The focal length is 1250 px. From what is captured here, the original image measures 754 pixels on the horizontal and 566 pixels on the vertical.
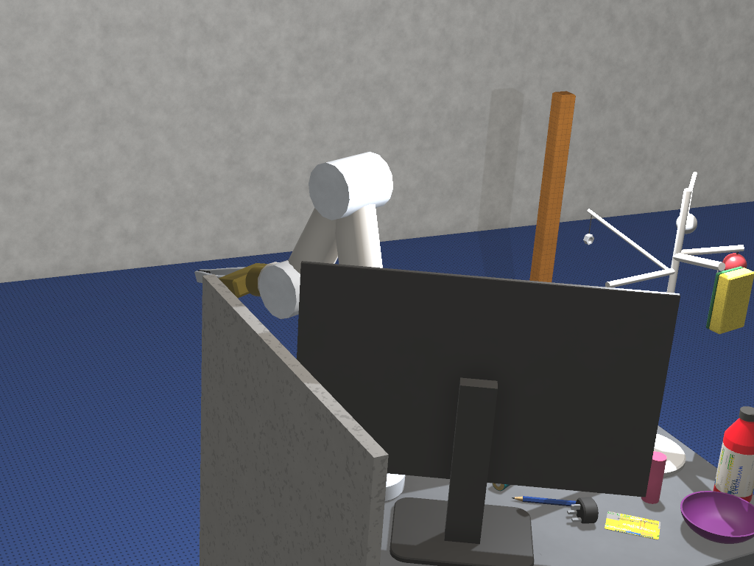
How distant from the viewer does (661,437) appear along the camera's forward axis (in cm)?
226.7

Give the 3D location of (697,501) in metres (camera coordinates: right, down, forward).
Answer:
(0.528, 0.359, 2.060)

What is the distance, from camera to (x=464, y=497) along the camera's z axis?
6.227ft

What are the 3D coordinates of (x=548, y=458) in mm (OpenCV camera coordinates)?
(260, 264, 1892)

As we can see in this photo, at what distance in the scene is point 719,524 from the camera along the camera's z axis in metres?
2.034

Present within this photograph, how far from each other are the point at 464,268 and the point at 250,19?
1.260 meters

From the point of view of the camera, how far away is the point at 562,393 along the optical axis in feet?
6.065

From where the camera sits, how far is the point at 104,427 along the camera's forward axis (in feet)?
11.806

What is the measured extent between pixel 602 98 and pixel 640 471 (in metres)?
3.627

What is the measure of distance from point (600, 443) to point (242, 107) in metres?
3.008

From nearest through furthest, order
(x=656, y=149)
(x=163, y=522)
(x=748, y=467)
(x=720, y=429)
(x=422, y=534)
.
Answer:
(x=422, y=534) → (x=748, y=467) → (x=163, y=522) → (x=720, y=429) → (x=656, y=149)

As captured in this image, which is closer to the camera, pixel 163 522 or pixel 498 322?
pixel 498 322

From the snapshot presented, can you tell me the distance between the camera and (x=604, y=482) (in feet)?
6.239

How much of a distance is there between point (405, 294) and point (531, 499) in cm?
47.5

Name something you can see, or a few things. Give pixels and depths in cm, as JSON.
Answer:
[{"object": "charger", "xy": [585, 511], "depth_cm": 199.9}, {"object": "bottle", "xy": [738, 458], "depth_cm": 206.7}]

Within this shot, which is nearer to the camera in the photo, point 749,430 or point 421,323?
point 421,323

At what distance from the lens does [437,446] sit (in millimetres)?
1897

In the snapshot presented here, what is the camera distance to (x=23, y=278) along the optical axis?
4518 mm
